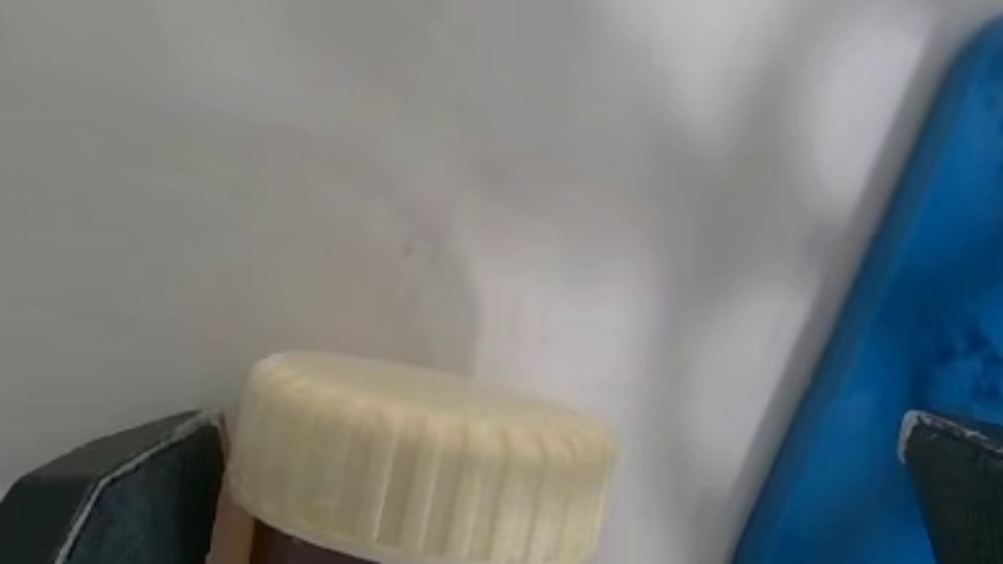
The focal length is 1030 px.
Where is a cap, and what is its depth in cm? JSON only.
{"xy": [424, 461], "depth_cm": 8.5}
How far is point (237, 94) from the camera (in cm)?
9.8
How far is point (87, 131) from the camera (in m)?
0.093
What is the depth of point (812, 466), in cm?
13.0
